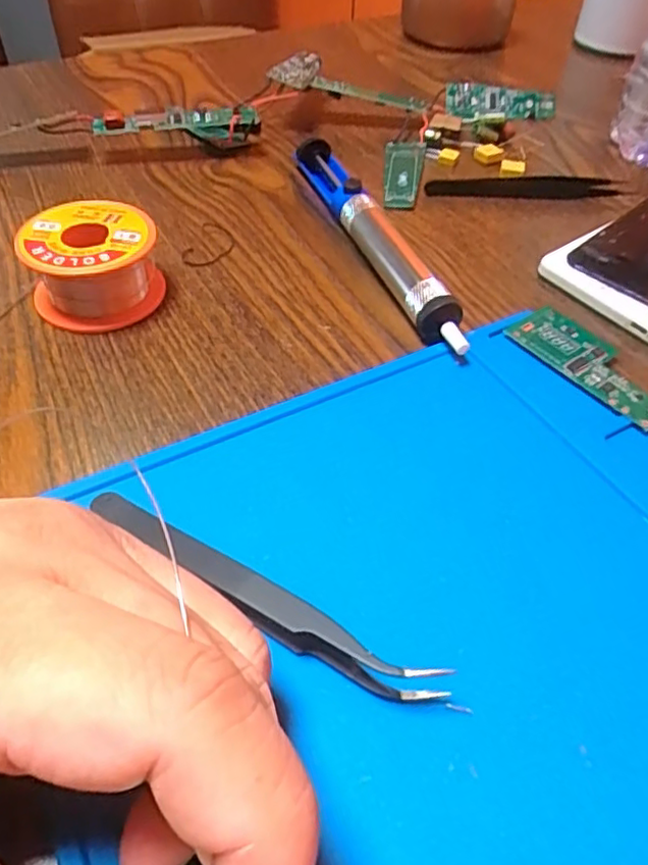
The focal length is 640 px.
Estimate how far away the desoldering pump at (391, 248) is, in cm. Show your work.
Endpoints: (308, 139), (465, 356)
Physical span ≈ 12.6 cm
Span in the image = sqrt((465 - 308)^2 + (356 - 139)^2) = 268 px
Distance from the camera = focal length * physical span / span in the image = 640 * 12.6 / 268 = 30.1 cm
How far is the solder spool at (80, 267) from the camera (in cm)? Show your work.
Endpoints: (14, 243), (156, 243)
Physical span ≈ 5.9 cm
Span in the image = 156 - 14 = 142 px
Distance from the camera = focal length * physical span / span in the image = 640 * 5.9 / 142 = 26.6 cm
